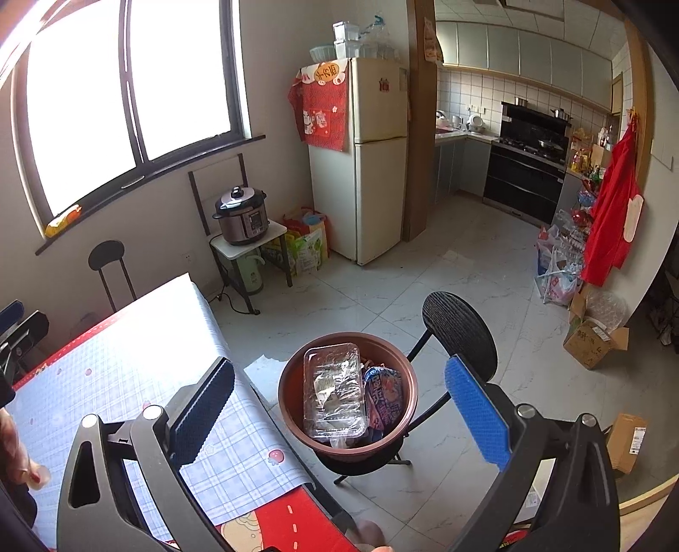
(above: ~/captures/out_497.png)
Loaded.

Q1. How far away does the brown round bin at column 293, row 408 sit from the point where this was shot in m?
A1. It's 0.46 metres away.

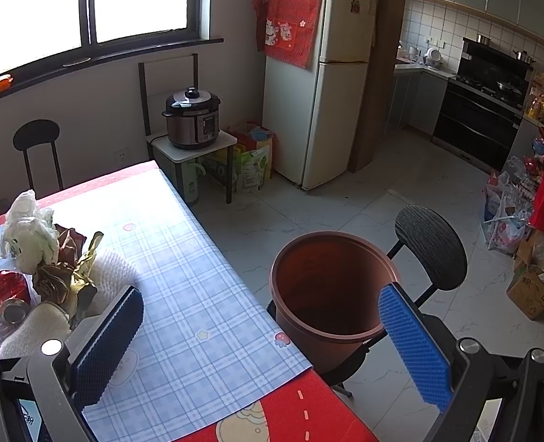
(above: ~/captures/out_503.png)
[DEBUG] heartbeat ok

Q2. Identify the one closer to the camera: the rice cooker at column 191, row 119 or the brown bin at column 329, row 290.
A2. Going with the brown bin.

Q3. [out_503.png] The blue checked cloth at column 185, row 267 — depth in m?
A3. Estimated at 0.49 metres.

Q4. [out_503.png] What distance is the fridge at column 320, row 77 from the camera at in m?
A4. It's 1.43 metres away.

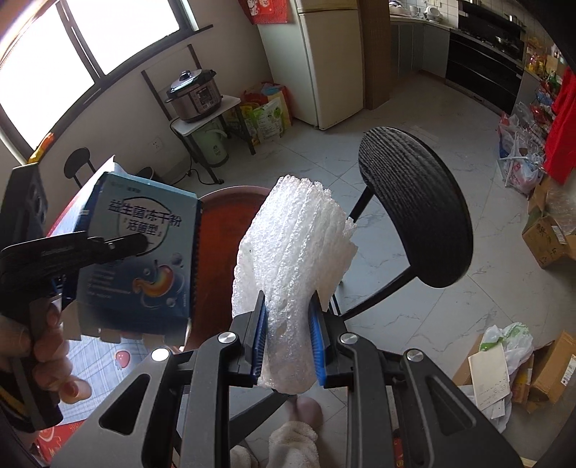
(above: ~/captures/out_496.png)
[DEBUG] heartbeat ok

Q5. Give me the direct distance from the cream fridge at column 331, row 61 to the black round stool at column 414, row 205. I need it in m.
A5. Just about 1.28 metres.

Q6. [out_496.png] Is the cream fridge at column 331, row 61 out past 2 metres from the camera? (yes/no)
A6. no

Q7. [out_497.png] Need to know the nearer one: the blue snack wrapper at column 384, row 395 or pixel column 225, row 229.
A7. The closer one is the blue snack wrapper at column 384, row 395.

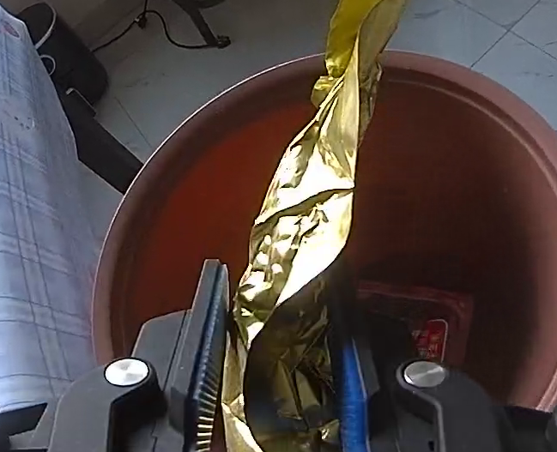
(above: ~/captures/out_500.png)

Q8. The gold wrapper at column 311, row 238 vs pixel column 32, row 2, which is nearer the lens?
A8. The gold wrapper at column 311, row 238 is the nearer one.

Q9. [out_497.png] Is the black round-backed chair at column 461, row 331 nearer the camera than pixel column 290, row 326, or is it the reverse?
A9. The black round-backed chair at column 461, row 331 is closer to the camera.

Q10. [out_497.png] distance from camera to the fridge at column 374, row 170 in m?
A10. It's 1.45 metres away.

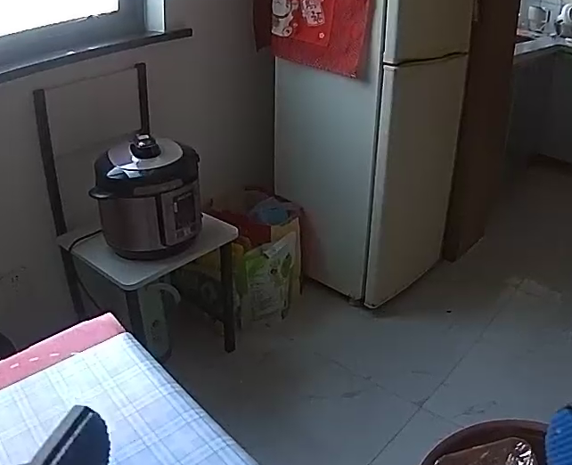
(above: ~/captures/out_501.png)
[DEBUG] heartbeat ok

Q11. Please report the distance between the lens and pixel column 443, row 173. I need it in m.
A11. I'd estimate 1.92 metres.

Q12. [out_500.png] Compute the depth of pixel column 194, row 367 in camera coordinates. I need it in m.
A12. The depth is 0.09 metres.

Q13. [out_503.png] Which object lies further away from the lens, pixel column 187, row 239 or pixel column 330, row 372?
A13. Pixel column 330, row 372, it's more distant.

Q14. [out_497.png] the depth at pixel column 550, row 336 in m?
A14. Roughly 1.25 metres.

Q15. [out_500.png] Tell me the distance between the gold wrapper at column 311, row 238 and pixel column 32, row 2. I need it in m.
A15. Just about 1.58 metres.

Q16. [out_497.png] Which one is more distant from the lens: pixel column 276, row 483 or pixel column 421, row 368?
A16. I'd go with pixel column 421, row 368.

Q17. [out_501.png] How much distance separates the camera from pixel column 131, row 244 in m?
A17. 1.37 metres.

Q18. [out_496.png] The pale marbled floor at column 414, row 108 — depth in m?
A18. The camera is 1.44 metres from the pale marbled floor at column 414, row 108.

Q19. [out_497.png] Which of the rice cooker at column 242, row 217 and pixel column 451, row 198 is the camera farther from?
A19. It would be pixel column 451, row 198.

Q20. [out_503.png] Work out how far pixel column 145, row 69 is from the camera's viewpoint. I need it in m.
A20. Approximately 1.30 metres.

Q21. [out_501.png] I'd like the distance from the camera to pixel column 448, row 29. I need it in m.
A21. The camera is 1.61 metres from pixel column 448, row 29.

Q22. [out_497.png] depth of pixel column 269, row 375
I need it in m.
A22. Estimated at 1.24 metres.

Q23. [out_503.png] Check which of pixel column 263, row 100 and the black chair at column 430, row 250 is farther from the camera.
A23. Farther: pixel column 263, row 100

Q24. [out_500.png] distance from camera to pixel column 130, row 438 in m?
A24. It's about 0.07 metres away.

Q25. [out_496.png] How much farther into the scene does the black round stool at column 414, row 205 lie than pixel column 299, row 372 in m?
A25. Estimated 0.14 metres.

